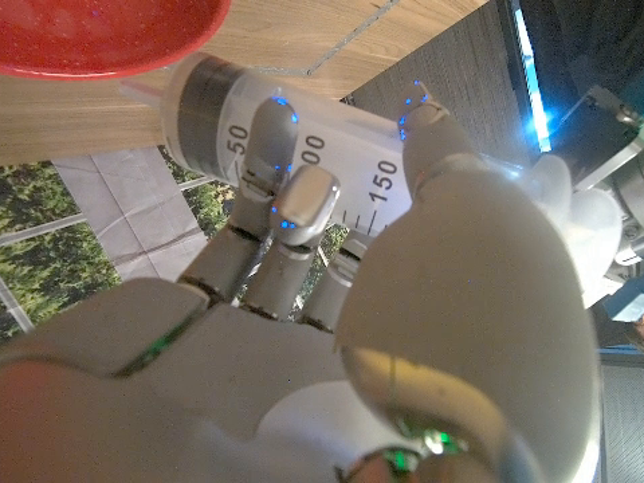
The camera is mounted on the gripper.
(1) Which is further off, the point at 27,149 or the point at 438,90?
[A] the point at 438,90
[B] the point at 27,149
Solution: [A]
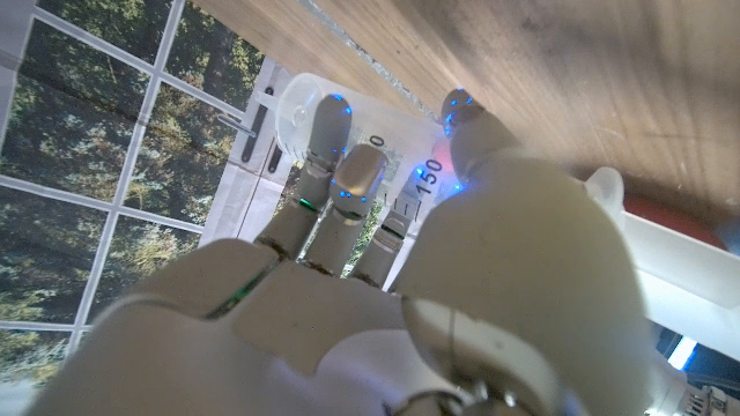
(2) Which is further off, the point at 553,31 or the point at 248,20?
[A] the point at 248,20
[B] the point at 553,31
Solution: [A]
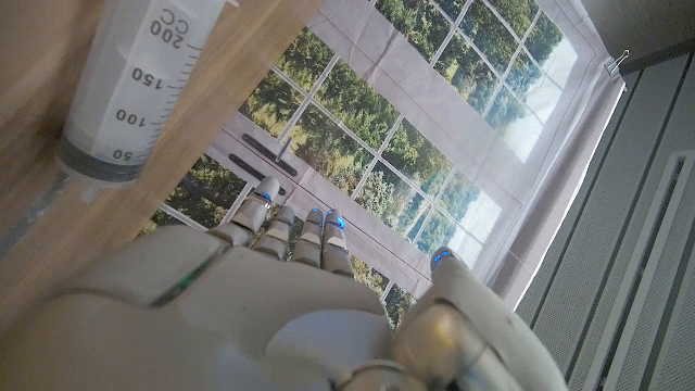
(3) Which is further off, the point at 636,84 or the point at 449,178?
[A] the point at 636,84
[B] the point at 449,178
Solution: [A]
